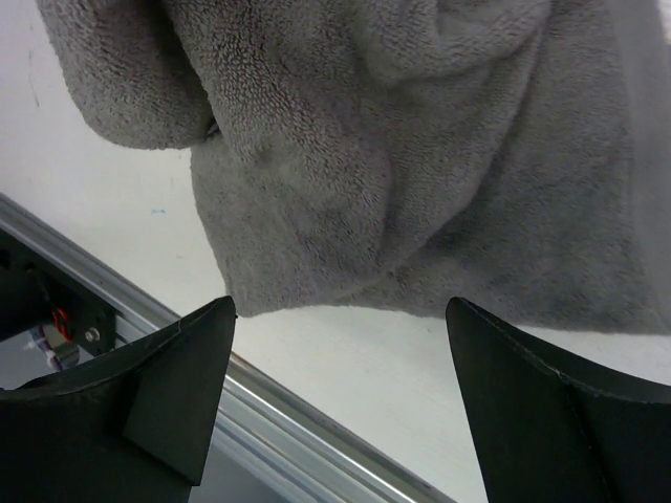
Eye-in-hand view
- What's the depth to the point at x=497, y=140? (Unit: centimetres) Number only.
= 17
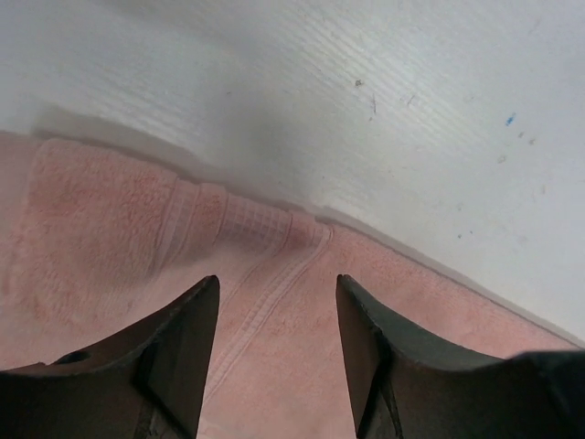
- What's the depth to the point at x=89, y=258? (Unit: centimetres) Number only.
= 16
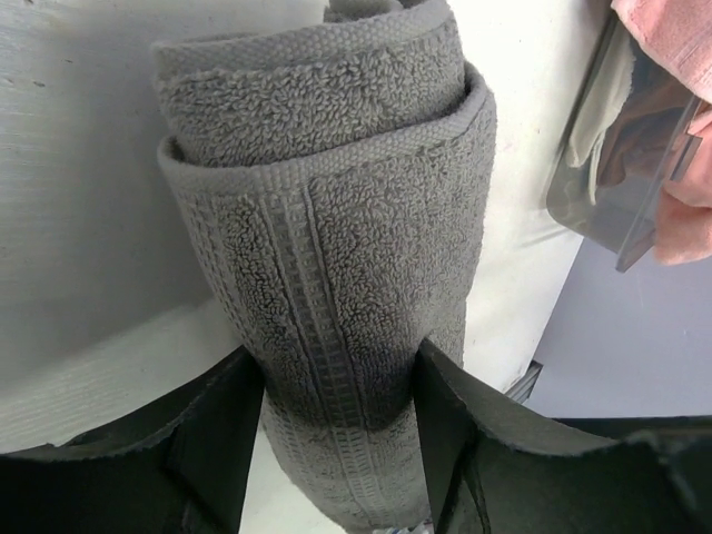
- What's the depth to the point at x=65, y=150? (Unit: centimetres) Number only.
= 11
